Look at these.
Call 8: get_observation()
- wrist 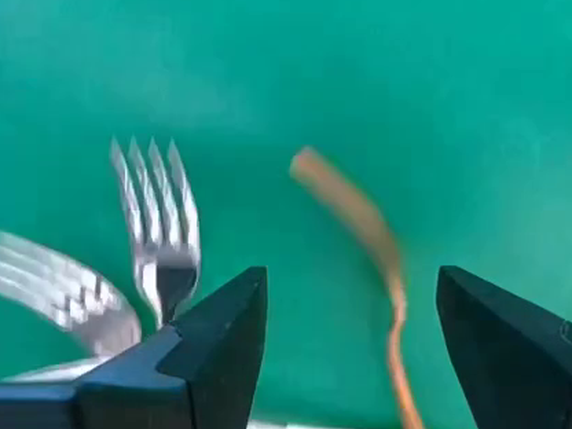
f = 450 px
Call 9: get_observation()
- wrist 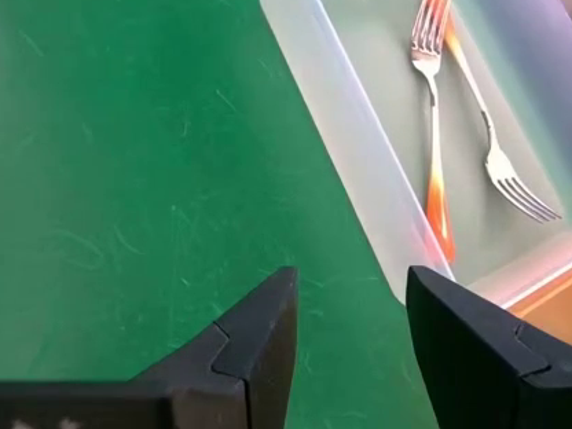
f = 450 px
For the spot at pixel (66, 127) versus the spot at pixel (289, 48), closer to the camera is the spot at pixel (66, 127).
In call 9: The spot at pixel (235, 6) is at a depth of twenty-nine centimetres.
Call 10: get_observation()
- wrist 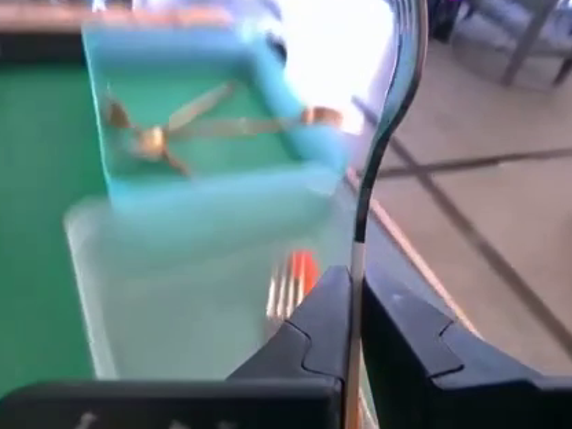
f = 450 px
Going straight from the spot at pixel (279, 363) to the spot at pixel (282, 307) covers twenty-six centimetres.
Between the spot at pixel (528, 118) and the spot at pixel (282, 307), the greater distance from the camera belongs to the spot at pixel (528, 118).
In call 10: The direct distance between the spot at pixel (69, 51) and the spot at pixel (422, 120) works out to two hundred seventeen centimetres.
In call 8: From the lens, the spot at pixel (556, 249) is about fourteen centimetres away.
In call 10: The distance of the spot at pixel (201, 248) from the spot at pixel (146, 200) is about six centimetres.
